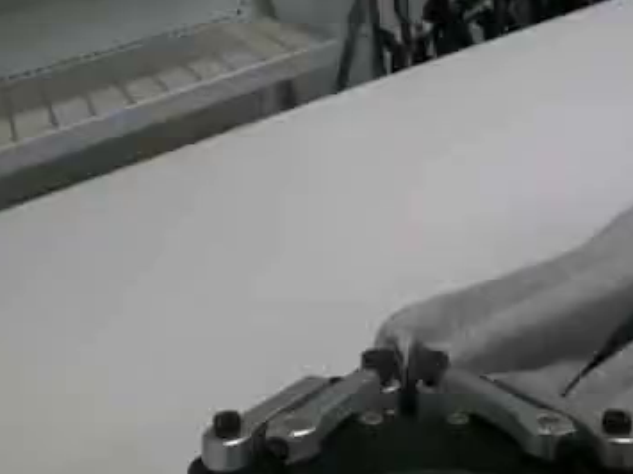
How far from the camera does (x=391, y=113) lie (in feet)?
1.920

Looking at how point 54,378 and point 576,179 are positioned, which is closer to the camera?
point 54,378

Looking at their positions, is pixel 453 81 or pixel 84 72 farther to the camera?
pixel 84 72

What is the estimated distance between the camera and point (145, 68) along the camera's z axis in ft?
3.633

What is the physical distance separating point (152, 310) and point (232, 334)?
0.216 ft

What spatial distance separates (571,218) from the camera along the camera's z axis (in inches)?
15.22

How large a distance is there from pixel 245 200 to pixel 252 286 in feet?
0.383

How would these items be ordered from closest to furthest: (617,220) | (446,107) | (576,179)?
(617,220) < (576,179) < (446,107)

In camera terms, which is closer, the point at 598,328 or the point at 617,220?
the point at 598,328

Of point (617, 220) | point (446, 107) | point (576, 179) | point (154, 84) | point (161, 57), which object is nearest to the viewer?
point (617, 220)

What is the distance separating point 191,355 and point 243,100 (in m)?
1.056

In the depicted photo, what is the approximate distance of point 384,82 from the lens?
25.68 inches

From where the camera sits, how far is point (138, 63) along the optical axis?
3.725 ft

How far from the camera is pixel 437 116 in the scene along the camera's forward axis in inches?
21.98

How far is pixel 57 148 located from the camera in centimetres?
91.2

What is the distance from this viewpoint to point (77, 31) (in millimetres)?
1181

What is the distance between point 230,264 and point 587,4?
4.373ft

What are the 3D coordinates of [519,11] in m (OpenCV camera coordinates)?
(0.520, -0.577, 1.445)

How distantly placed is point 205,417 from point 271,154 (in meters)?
0.299

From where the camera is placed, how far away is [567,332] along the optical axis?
27.1 centimetres

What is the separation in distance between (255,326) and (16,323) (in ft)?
0.557

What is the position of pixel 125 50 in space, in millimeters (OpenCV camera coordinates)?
(-384, -378, 1214)

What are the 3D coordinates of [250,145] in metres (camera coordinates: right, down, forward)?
(-0.063, -0.090, 0.578)
